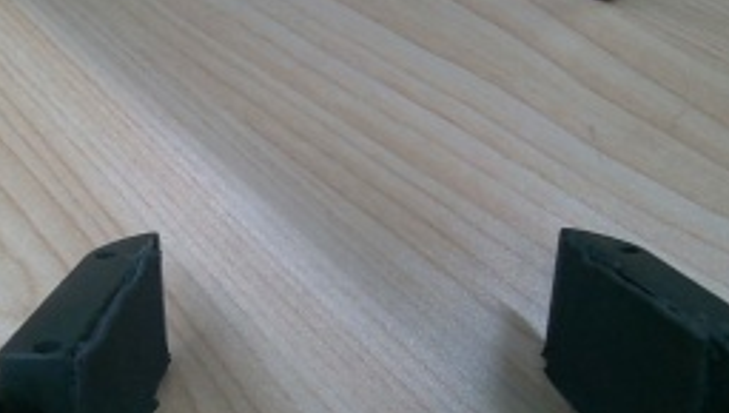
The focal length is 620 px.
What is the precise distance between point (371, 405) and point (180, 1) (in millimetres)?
127

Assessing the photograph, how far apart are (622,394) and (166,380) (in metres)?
0.082

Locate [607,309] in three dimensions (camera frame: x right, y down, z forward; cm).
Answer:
(3.2, 1.4, 8.6)

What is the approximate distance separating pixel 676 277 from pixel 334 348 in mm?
67

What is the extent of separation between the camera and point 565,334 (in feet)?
0.314

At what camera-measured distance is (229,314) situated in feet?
0.423

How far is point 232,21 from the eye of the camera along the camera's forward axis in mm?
176

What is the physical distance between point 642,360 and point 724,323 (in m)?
0.011

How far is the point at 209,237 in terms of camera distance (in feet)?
0.454

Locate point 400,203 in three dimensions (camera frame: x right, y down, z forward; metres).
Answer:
(0.008, -0.001, 0.148)

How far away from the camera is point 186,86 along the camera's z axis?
6.35 inches

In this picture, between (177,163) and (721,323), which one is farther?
(177,163)

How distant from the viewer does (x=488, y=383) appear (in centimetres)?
12.7

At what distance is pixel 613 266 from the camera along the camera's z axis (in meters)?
0.086

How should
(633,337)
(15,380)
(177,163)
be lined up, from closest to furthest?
(15,380)
(633,337)
(177,163)

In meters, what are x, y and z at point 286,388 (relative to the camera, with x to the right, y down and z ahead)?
(-0.016, 0.036, 0.122)

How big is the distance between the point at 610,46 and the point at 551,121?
3.5 centimetres

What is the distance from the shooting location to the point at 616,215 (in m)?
0.152

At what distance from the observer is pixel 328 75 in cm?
16.8

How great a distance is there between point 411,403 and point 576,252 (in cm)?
4.9

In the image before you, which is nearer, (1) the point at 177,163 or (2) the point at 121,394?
(2) the point at 121,394

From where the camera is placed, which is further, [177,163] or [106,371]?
[177,163]

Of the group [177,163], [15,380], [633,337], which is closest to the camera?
[15,380]
